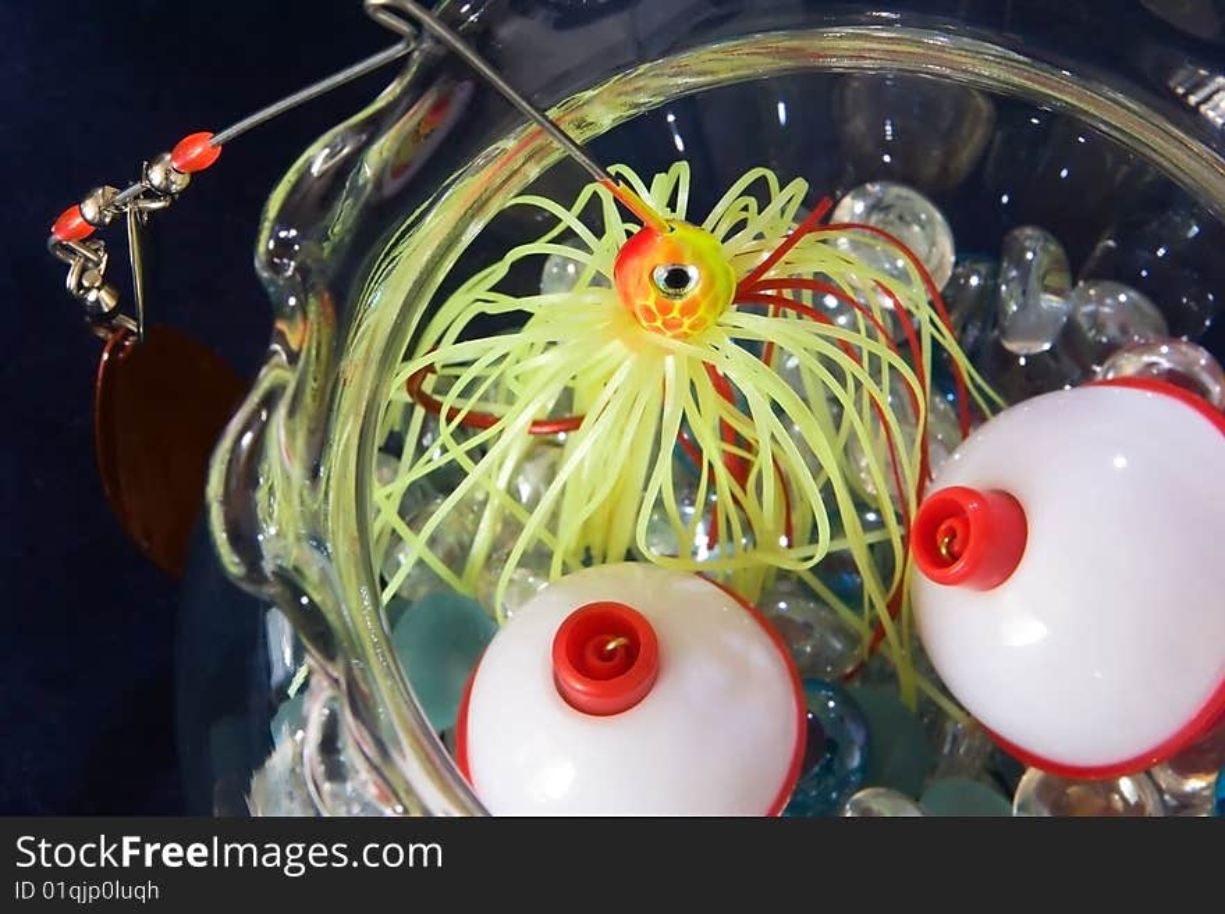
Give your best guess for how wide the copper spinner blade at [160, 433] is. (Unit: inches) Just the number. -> 0.6
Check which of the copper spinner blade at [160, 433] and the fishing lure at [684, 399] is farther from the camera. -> copper spinner blade
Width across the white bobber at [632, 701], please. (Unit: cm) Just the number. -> 3.2
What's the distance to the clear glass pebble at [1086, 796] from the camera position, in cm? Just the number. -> 21.4
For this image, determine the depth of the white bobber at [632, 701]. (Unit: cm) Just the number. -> 19.4
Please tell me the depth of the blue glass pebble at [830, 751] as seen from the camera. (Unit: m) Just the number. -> 0.216
